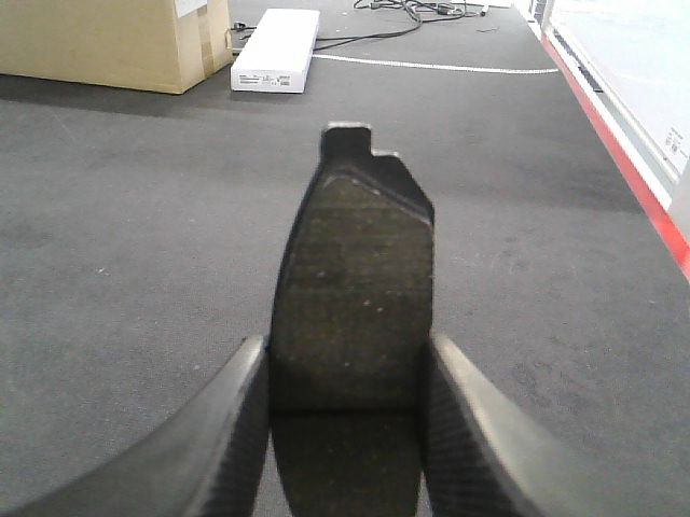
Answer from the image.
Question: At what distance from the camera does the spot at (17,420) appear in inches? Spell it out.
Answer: Fifteen inches

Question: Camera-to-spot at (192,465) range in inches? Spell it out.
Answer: Three inches

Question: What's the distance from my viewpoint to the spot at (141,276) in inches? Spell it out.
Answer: Twenty-one inches

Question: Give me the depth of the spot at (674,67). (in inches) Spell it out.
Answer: Thirty-one inches

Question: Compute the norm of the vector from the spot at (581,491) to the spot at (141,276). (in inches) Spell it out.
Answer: Twenty-one inches

